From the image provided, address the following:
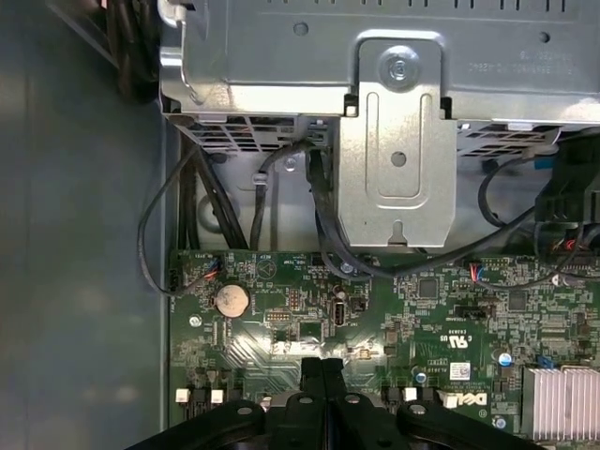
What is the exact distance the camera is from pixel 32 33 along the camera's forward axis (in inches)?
4.05

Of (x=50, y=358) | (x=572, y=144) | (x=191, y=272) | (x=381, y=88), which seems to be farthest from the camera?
(x=191, y=272)

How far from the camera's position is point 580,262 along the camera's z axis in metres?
0.23

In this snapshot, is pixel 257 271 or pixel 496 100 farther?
pixel 257 271

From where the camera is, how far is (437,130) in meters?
0.15

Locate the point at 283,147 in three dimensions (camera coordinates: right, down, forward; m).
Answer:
(-0.008, -0.048, 0.218)

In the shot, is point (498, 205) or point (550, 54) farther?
point (498, 205)

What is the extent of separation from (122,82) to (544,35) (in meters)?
0.18

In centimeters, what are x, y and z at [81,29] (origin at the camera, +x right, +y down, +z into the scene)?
(-7.6, -7.0, 12.9)

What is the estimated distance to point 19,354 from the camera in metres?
0.10

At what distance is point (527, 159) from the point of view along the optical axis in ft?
0.71

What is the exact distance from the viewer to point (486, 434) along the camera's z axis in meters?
0.09

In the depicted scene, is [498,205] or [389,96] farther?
[498,205]

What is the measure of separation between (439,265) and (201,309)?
149mm

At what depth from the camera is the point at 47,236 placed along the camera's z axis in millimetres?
109

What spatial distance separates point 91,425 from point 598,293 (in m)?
0.29

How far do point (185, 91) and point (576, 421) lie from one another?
0.961 feet

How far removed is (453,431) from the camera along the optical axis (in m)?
0.10

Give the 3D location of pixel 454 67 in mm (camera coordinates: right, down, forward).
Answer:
(64, -66, 151)

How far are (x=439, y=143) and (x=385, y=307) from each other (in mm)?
119

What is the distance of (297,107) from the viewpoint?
0.15 metres

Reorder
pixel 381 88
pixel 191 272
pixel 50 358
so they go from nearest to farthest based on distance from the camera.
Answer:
pixel 50 358, pixel 381 88, pixel 191 272

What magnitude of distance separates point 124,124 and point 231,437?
13.8 centimetres
